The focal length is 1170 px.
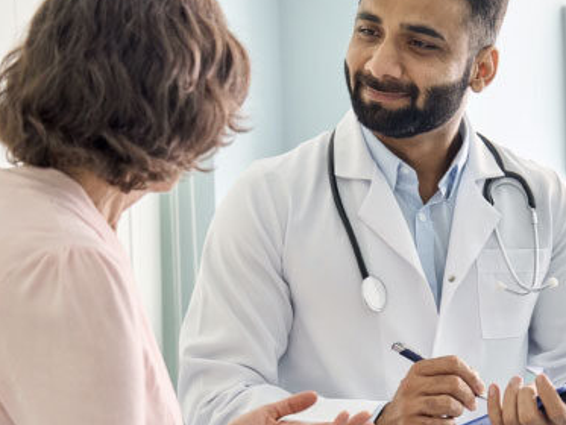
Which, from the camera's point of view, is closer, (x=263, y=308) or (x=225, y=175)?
(x=263, y=308)

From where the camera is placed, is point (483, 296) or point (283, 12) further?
point (283, 12)

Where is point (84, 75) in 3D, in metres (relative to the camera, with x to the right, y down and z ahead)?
(-0.17, -0.11, 0.99)

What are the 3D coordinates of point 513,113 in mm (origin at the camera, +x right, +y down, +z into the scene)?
(616, -266, 3087)

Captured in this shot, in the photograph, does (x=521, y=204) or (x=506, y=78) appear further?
(x=506, y=78)

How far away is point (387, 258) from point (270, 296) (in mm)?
185

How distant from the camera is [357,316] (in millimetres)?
1711

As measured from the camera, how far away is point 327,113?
271cm

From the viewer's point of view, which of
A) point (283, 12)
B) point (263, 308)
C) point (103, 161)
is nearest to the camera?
point (103, 161)

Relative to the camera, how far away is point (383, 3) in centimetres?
178

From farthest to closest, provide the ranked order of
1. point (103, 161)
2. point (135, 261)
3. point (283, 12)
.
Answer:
point (283, 12) → point (135, 261) → point (103, 161)

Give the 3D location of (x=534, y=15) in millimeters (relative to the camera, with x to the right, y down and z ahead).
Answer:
(700, -547, 3205)

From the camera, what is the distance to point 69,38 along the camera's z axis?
1004 mm

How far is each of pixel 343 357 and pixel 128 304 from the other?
80cm

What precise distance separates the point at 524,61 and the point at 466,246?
150 cm

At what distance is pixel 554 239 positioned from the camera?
6.11ft

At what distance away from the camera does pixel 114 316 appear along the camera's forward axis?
0.93 metres

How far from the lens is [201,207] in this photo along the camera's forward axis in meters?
2.50

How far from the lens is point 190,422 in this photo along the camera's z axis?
66.2 inches

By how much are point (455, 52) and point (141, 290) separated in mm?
882

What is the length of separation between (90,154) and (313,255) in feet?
2.45

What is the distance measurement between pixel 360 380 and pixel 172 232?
81 cm

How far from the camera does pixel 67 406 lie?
90cm
